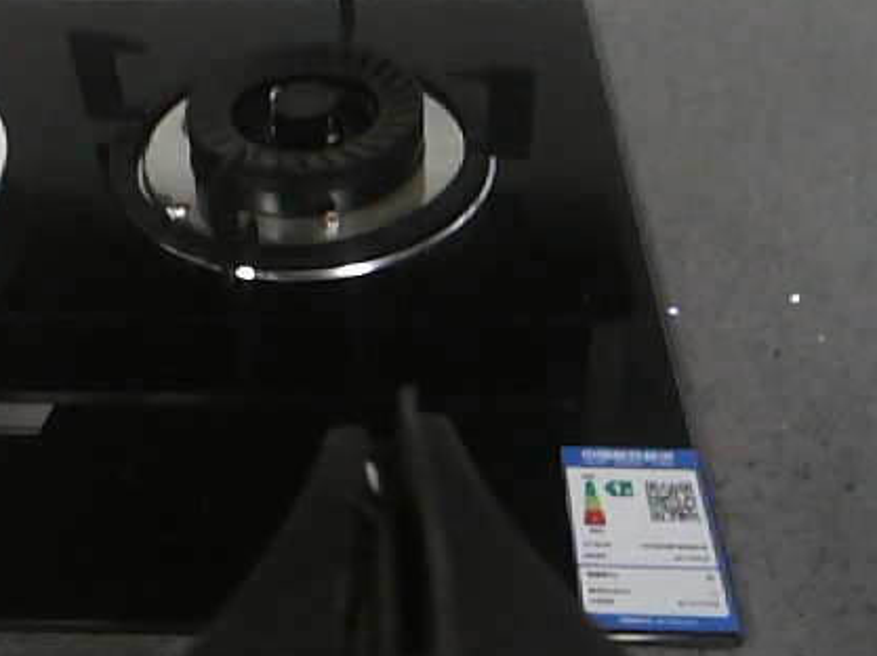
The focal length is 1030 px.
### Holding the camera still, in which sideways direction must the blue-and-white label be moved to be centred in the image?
left

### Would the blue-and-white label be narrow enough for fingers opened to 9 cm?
yes

